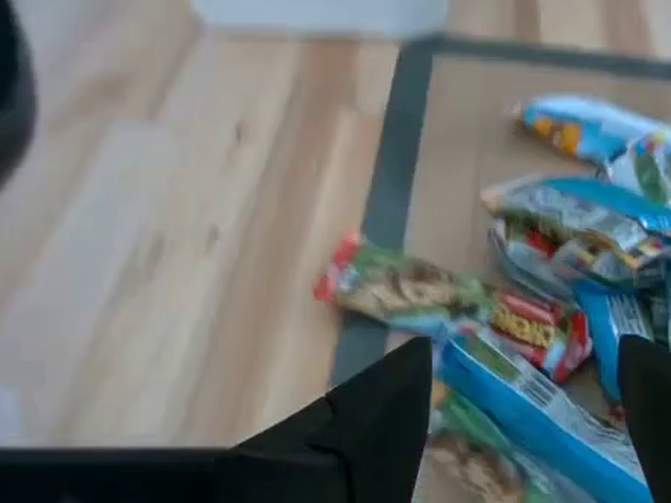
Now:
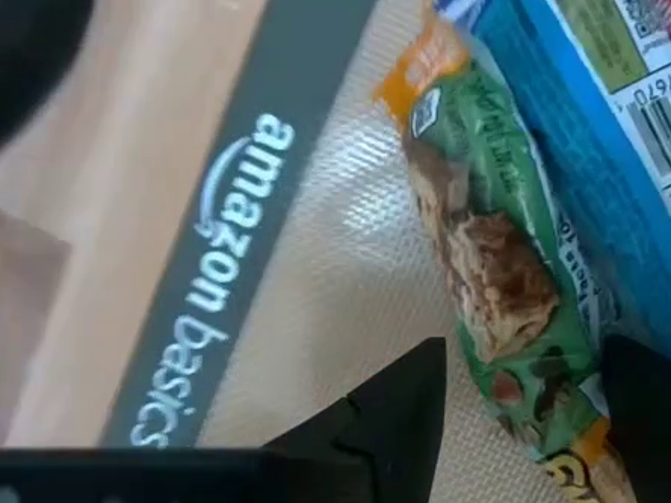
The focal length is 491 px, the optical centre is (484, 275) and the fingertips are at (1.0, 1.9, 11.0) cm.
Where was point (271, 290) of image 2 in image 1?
out of view
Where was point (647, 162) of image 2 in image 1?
[535, 405]
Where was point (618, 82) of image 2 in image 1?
[511, 379]
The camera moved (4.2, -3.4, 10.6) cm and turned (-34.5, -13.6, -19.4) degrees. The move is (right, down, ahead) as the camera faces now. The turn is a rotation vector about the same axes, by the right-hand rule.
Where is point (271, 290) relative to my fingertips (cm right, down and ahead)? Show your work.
Same point in image 1: out of view, so can't triangulate
Depth: about 12.8 cm
Right of the camera = (x - centre x) * depth / focal length = (271 - 484) * 12.8 / 491 = -5.6 cm
Down from the camera = (y - centre y) * depth / focal length = (290 - 275) * 12.8 / 491 = 0.4 cm
From the fingertips = (right, down, depth) - fingertips = (-5.6, 0.4, 12.8) - (1.0, 1.9, 11.0) = (-6.6, -1.5, 1.8) cm
Between the fingers? no
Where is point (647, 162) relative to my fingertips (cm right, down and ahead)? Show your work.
Same point in image 1: (535, 405)
Lens distortion: small, but the shift is too small to rely on once the turn is undone
Depth: about 9.1 cm
Right of the camera = (x - centre x) * depth / focal length = (647 - 484) * 9.1 / 491 = 3.0 cm
Down from the camera = (y - centre y) * depth / focal length = (162 - 275) * 9.1 / 491 = -2.1 cm
From the fingertips = (right, down, depth) - fingertips = (3.0, -2.1, 9.1) - (1.0, 1.9, 11.0) = (2.0, -4.0, -1.9) cm
Between the fingers? no
